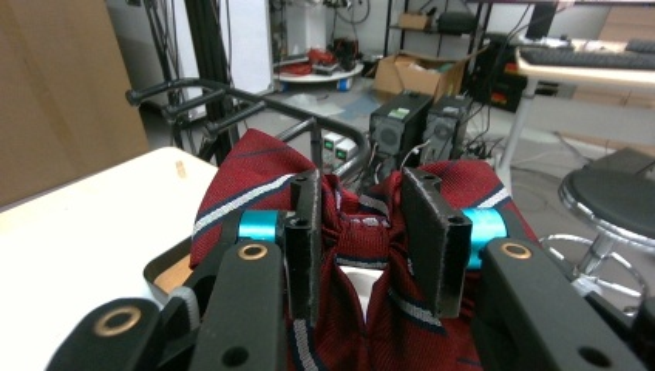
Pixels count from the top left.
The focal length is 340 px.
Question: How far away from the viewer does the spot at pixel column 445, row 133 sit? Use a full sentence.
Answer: The spot at pixel column 445, row 133 sits 1548 millimetres from the camera.

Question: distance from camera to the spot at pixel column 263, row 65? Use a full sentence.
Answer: In camera coordinates, the spot at pixel column 263, row 65 has a depth of 2400 millimetres.

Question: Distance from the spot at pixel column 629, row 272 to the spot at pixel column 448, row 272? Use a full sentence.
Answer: The vector from the spot at pixel column 448, row 272 to the spot at pixel column 629, row 272 has a length of 1304 millimetres.

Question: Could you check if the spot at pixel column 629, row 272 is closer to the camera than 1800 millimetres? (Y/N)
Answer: Y

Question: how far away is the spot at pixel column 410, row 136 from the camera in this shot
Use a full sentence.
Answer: The camera's distance to the spot at pixel column 410, row 136 comes out to 1511 millimetres.

